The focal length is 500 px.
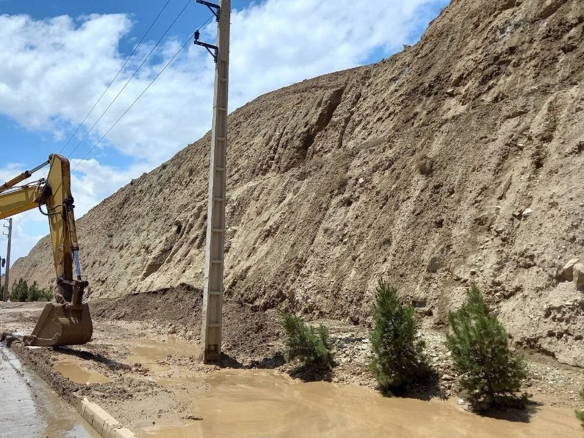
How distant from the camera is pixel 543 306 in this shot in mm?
8791

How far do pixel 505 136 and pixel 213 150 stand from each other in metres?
7.37

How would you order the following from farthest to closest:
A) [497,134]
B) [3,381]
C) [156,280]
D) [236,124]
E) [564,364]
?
[236,124] → [156,280] → [497,134] → [3,381] → [564,364]

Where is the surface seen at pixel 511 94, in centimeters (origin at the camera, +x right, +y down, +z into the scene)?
(596, -338, 1375)

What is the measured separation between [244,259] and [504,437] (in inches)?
537

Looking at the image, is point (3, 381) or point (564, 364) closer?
point (564, 364)

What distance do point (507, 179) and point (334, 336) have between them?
210 inches

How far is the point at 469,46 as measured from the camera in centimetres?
1685

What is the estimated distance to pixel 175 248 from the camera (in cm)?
2639

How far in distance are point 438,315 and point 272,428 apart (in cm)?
519

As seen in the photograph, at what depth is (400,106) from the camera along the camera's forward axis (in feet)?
59.3

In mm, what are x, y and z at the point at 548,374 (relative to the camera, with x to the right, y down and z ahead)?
(3950, 2393, 7824)

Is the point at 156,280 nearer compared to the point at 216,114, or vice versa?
the point at 216,114

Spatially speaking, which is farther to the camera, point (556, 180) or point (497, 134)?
point (497, 134)

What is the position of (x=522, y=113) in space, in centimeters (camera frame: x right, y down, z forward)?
(578, -265, 1271)

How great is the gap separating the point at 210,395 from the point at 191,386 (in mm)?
799

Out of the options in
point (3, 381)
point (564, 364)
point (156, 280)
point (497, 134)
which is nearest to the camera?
point (564, 364)

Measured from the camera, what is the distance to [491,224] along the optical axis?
11.1 meters

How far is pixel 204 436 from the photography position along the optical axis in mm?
6494

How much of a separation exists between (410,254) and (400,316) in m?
3.97

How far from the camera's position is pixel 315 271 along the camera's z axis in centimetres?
1517

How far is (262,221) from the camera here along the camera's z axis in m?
20.5

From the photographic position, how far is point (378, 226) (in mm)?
14265
